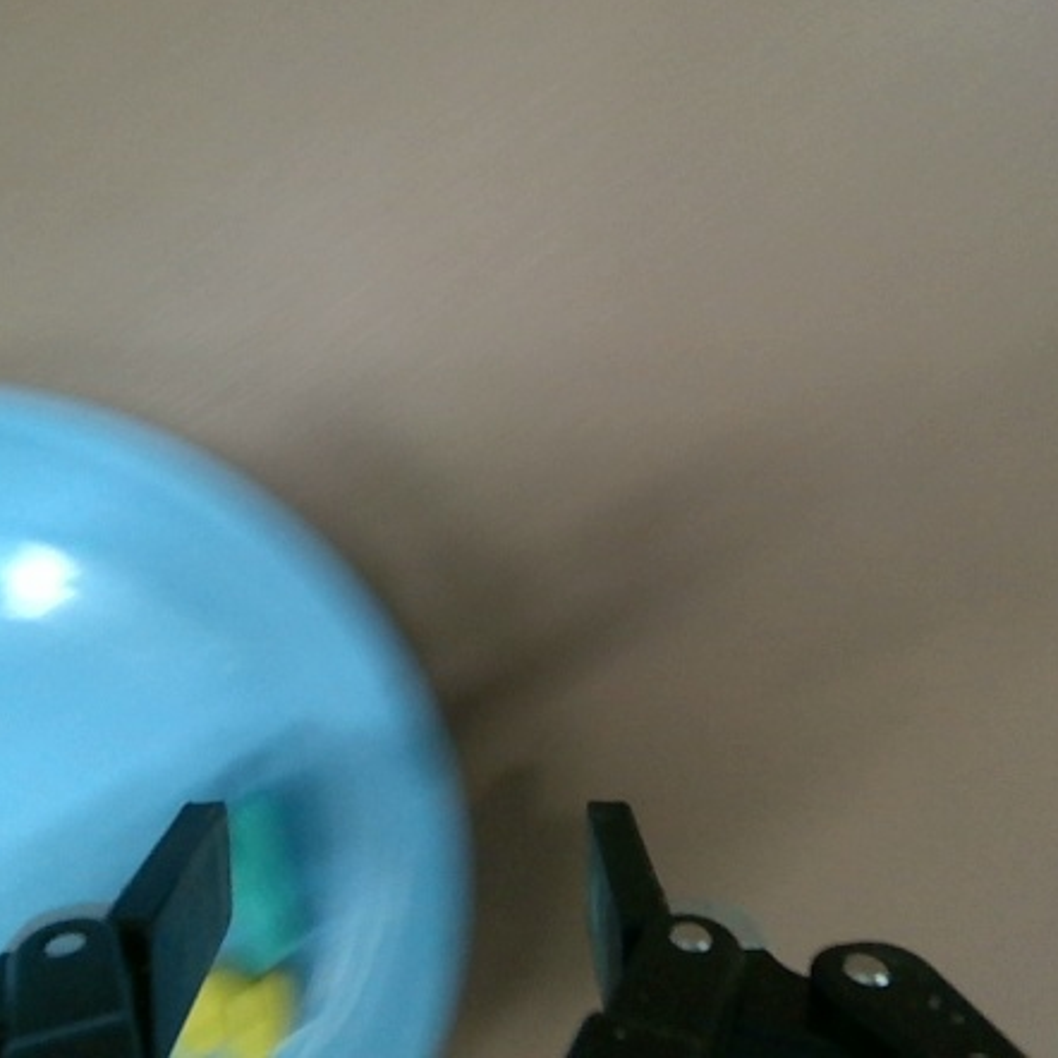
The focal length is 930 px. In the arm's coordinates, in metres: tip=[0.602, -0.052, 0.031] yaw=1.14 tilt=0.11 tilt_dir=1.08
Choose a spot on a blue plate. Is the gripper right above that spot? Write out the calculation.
Blue plate: at (3, 625)
Going straight down, the gripper lands at: (400, 791)
Offset right in the image ≈ -0.076 m
Offset up in the image ≈ 0.037 m
Image right, in the arm's axes = (cos(yaw), sin(yaw)) = (cos(1.14), sin(1.14)) = (0.418, 0.909)
Image up, in the arm's axes = (-sin(yaw), cos(yaw)) = (-0.909, 0.418)
Move = offset right * image right + offset up * image up = -0.076 * (0.418, 0.909) + 0.037 * (-0.909, 0.418) = (-0.065, -0.054) m
Goal = tip + move = (0.602, -0.052) + (-0.065, -0.054) = (0.537, -0.106) m
Distance to move = sqrt((-0.065)^2 + (-0.054)^2) = 0.085 m
Lined up (within 0.02 m)? 0.085 >= 0.02, so no
